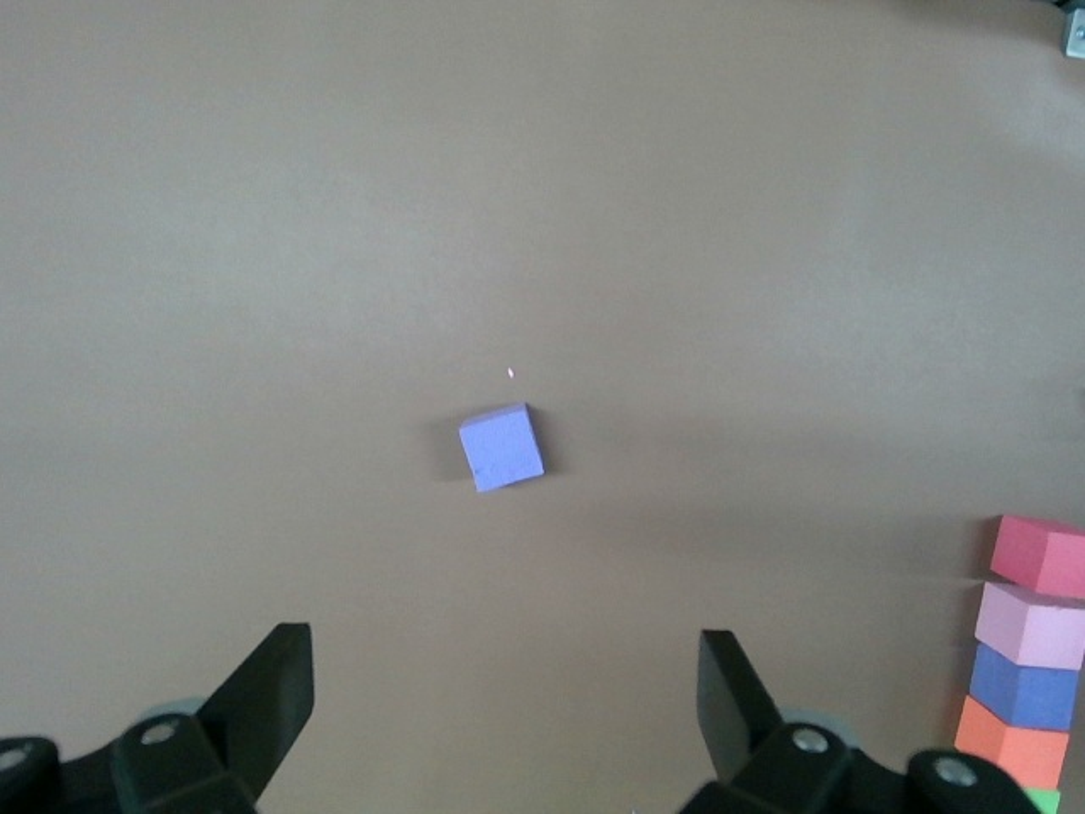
**Is the light blue block at pixel [499, 440]'s center x pixel coordinate greater than the orange block at pixel [1029, 755]'s?**
no

**Counting sideways only, which of the pink block at pixel [1038, 551] or the light blue block at pixel [499, 440] sits farther from the left side of the frame?**
the pink block

**Suppose the pink block at pixel [1038, 551] and a cup placed at the exact middle of the image trade positions. Which way does the cup travel, right or left?**
right

**Taking image rows numbered from the top, is the row of the orange block at pixel [1029, 755] minus the row of the pink block at pixel [1038, 551] negative or positive?**
positive

